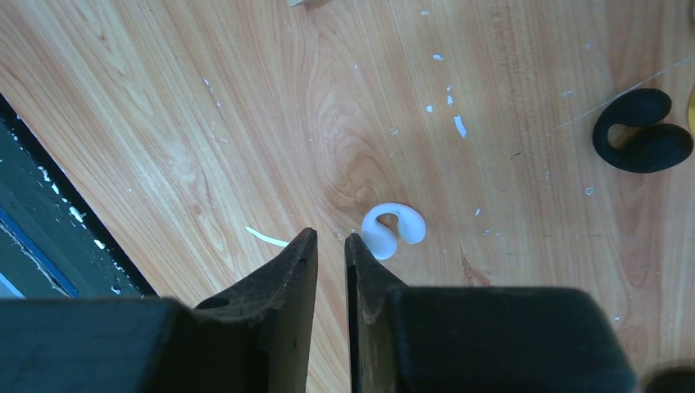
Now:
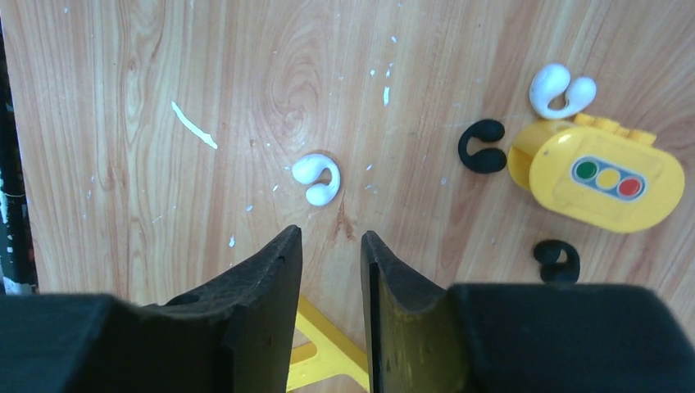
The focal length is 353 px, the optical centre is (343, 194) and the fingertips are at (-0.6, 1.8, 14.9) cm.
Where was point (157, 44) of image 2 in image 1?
[206, 184]
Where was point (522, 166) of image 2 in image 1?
out of view
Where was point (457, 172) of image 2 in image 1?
[606, 173]
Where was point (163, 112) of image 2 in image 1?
[244, 238]
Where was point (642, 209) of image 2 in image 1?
out of view
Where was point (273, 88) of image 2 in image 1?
[328, 175]
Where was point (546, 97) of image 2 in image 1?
out of view
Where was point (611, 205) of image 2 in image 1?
out of view
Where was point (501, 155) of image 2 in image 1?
[679, 134]
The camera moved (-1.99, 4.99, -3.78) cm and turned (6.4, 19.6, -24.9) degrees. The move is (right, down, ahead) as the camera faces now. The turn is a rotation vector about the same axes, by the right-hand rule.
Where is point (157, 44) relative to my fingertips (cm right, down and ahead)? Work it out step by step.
Match in image 1: (206, 184)
Lens distortion: small
Corrected for the turn = (206, 184) rotated by (-6.4, -19.6, 24.9) degrees = (58, 126)
Parallax in x = 58 - 157 = -99 px
Pixels from centre = 58 - 343 = -285 px
Depth = (focal length * move right - pixels from centre * move ahead) / parallax = (353 * (-1.99) - (-285) * (-3.78)) / (-99) = (-702.47 - 1077.3) / (-99) = -1779.77 / (-99) = 18.0 cm
Right of the camera ≈ -9.6 cm
Down from the camera ≈ -7.8 cm
Offset = (right, down, depth) - fingertips = (-9.6, -7.8, 18.0) - (-0.6, 1.8, 14.9) = (-9.0, -9.6, 3.1) cm
Would closing now pinch that exact spot? no
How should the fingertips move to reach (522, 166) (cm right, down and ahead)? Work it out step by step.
Match in image 1: out of view, so can't triangulate
Depth ≈ 16.7 cm
Right of the camera = (x - centre x) * depth / focal length = (522 - 343) * 16.7 / 353 = 8.5 cm
Down from the camera = (y - centre y) * depth / focal length = (166 - 194) * 16.7 / 353 = -1.3 cm
Offset = (right, down, depth) - fingertips = (8.5, -1.3, 16.7) - (-0.6, 1.8, 14.9) = (9.1, -3.1, 1.8) cm
Would closing now pinch that exact spot? no
